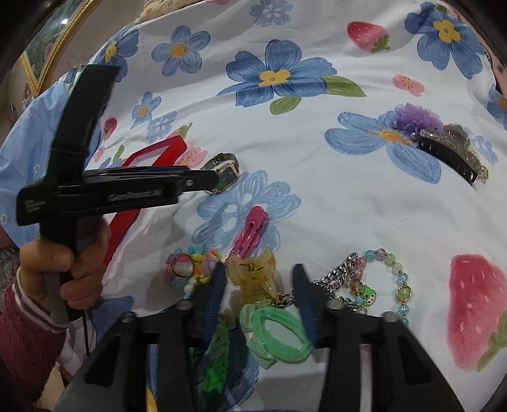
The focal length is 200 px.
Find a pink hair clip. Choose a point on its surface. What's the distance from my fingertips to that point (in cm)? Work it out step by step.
Where the fingertips would meet: pixel (259, 271), depth ≈ 12.9 cm
Pink hair clip: pixel (249, 231), depth ≈ 17.0 cm
Ahead = object depth - fingertip depth = 17.0 - 12.9 = 4.1 cm
Right of the fingertips ≈ -0.8 cm
Down from the fingertips ≈ -2.4 cm
Distance = √(ahead² + right² + down²) = √(4.1² + (-0.8)² + (-2.4)²) = 4.8 cm
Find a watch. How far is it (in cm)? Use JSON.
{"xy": [226, 172], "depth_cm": 21.7}
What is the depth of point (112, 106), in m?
0.501
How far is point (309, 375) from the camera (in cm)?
8.9
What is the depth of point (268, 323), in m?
0.114
